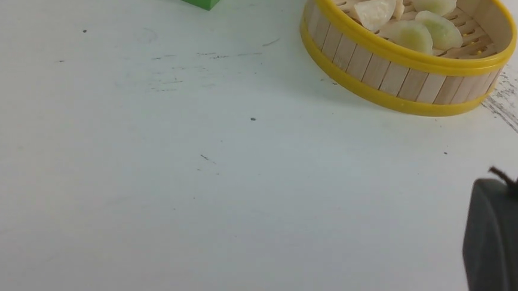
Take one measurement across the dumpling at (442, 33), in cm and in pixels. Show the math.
Real size: about 4.9 cm
Edges: (426, 10), (452, 47)
Apparent size = sqrt((452 - 426)^2 + (47 - 10)^2) = 45 px
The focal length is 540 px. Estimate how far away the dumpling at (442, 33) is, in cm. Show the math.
Depth = focal length * real size / apparent size = 540 * 4.9 / 45 = 58.8 cm
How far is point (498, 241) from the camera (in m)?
0.091
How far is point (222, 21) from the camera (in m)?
0.561
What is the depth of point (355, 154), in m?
0.461
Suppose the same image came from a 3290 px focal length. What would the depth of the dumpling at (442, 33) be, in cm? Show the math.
Depth = focal length * real size / apparent size = 3290 * 4.9 / 45 = 358.2 cm
